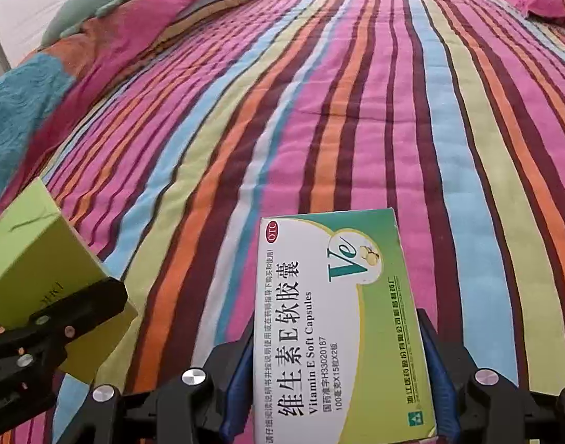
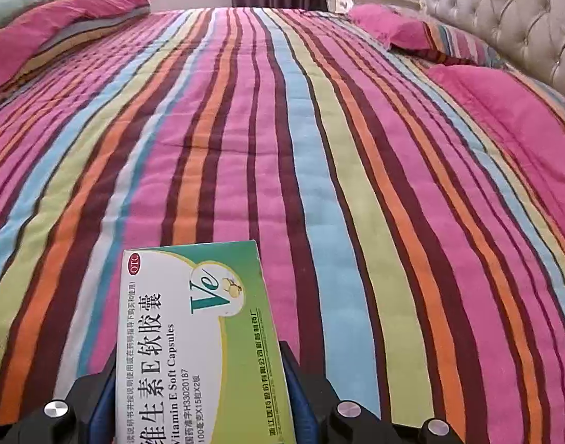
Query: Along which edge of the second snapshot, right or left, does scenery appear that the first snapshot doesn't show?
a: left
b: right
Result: b
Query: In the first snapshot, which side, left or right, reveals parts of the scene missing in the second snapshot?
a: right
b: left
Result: b
